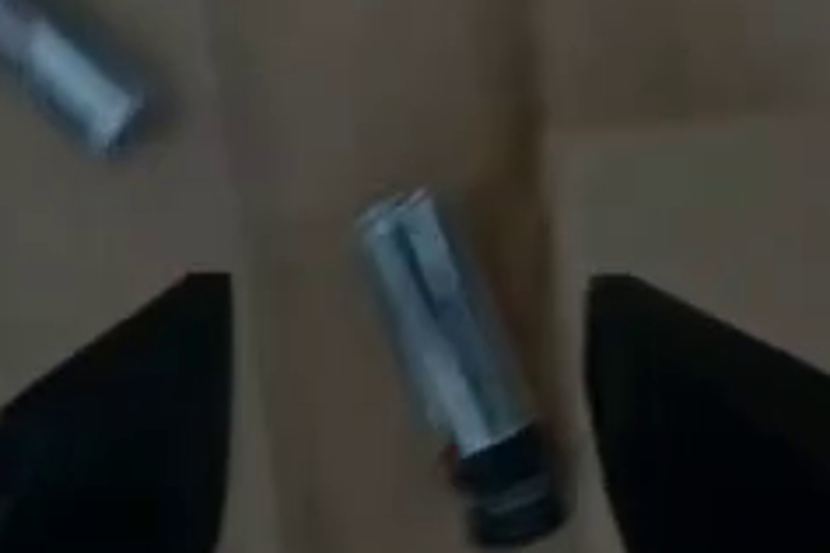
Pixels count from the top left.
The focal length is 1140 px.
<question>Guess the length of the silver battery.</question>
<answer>~4.7 cm</answer>
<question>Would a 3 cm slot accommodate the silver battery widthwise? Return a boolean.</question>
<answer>true</answer>
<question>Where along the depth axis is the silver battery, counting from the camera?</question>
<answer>~14.3 cm</answer>
